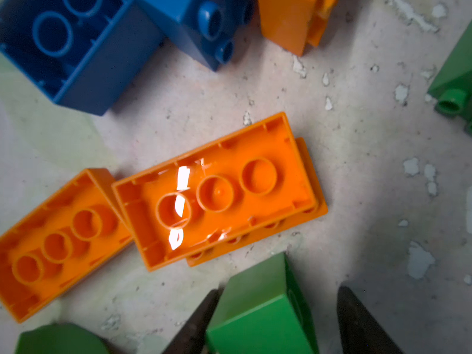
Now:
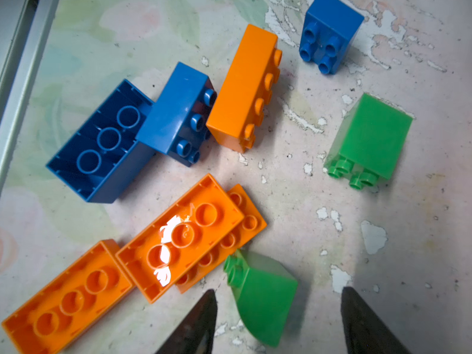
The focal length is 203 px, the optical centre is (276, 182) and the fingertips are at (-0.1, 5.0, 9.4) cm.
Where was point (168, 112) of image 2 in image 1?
out of view
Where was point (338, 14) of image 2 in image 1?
out of view
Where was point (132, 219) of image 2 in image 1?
[133, 144]
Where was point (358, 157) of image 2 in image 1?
out of view
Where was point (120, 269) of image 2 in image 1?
[117, 213]
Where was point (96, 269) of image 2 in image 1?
[84, 208]
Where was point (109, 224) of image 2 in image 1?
[102, 147]
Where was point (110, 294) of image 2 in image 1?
[107, 243]
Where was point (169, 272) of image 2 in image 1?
[182, 233]
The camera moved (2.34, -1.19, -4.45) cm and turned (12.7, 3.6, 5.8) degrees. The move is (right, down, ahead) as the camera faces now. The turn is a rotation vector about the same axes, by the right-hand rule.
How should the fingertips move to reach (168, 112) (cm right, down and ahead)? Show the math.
In image 1: out of view, so can't triangulate
Depth ≈ 11.1 cm
Right of the camera ≈ -5.9 cm
Down from the camera ≈ -3.6 cm
From the fingertips = (right, down, depth) - fingertips = (-5.9, -3.6, 11.1) - (-0.1, 5.0, 9.4) = (-5.8, -8.6, 1.7) cm
Is that point where the fingertips would close? no
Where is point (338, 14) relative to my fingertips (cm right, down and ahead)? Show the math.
In image 1: out of view, so can't triangulate
Depth ≈ 12.3 cm
Right of the camera ≈ 3.8 cm
Down from the camera ≈ -9.6 cm
From the fingertips = (right, down, depth) - fingertips = (3.8, -9.6, 12.3) - (-0.1, 5.0, 9.4) = (3.9, -14.6, 2.9) cm
Is that point where the fingertips would close? no
